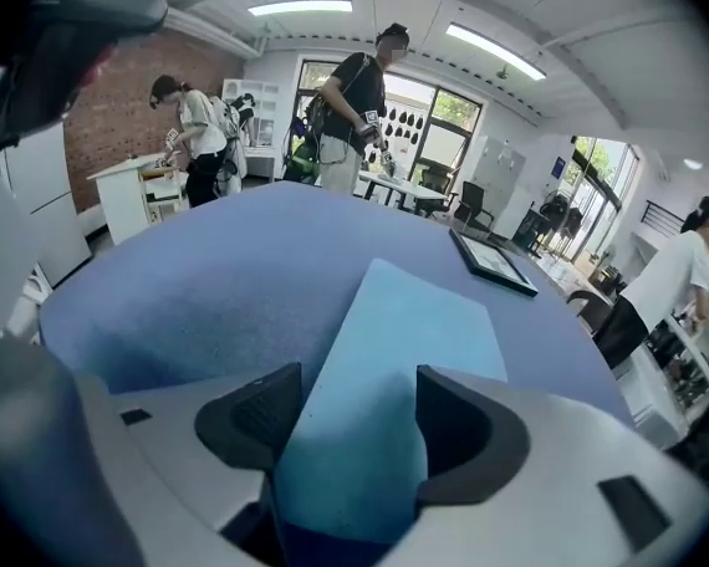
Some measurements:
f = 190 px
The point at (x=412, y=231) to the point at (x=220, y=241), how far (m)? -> 0.328 metres
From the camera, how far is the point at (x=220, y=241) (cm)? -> 20.3 centimetres
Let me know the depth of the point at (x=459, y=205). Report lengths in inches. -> 104.4 inches
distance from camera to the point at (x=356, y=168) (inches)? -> 39.6 inches
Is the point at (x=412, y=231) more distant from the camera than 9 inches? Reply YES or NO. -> YES
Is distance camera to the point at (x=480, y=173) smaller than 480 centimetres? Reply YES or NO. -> YES
